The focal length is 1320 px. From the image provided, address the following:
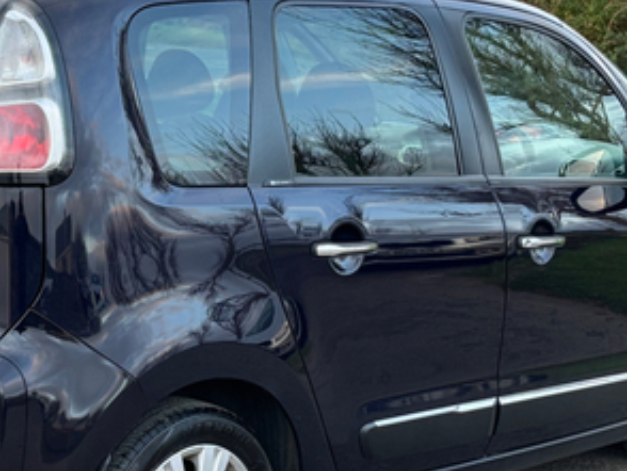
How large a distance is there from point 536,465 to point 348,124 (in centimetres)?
172

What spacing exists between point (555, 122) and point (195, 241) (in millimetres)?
1755

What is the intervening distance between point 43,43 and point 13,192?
1.27ft

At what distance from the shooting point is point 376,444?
12.8ft

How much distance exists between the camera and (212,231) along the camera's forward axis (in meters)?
3.41

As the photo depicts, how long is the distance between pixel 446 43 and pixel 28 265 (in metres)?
1.77

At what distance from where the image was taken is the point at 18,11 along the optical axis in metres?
3.21

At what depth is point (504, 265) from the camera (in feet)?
13.9

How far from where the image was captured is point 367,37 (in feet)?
13.3

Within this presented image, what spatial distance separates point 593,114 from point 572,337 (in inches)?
33.2

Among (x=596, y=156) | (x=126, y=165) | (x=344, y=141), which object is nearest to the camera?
(x=126, y=165)

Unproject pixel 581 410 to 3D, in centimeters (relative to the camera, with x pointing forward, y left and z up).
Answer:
(471, -93, -61)

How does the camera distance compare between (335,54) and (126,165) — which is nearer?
(126,165)

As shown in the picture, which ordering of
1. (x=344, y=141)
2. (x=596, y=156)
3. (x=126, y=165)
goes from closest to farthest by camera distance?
(x=126, y=165) → (x=344, y=141) → (x=596, y=156)

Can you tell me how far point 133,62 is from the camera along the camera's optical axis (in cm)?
336

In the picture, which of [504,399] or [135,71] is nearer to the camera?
[135,71]

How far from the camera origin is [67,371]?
10.1 feet

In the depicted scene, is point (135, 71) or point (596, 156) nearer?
point (135, 71)

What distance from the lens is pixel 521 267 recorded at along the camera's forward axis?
169 inches

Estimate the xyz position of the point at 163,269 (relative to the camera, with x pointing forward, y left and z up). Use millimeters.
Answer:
(3286, 375, -85)

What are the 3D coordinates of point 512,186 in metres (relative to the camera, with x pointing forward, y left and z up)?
(4.34, -0.64, 0.16)

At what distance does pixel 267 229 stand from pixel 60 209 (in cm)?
64

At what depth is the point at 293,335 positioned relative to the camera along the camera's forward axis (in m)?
3.58
